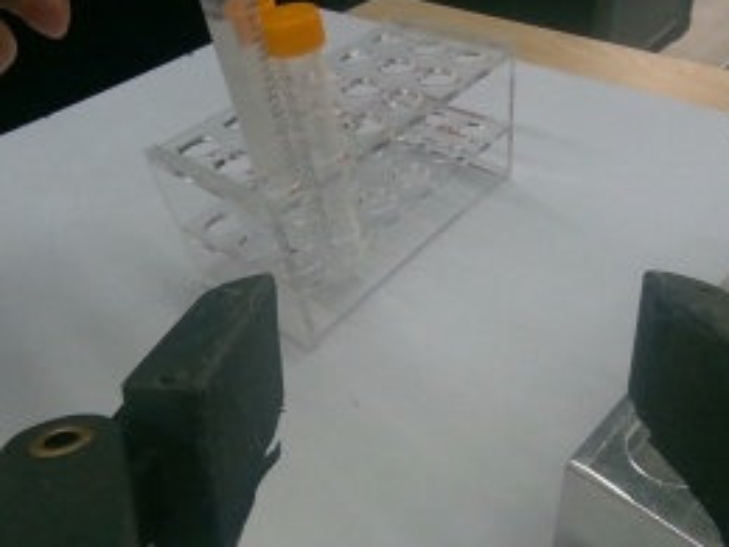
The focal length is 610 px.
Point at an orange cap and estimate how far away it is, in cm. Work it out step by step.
Location: (293, 26)
Edge pixels: (264, 30), (323, 30)
Apparent size = 323 - 264 = 59 px
Actual size ~ 1.9 cm
Distance from the camera = focal length * actual size / apparent size = 610 * 1.9 / 59 = 19.6 cm
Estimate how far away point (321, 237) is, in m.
0.240
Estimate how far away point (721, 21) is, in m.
2.153
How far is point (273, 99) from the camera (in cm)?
22.3
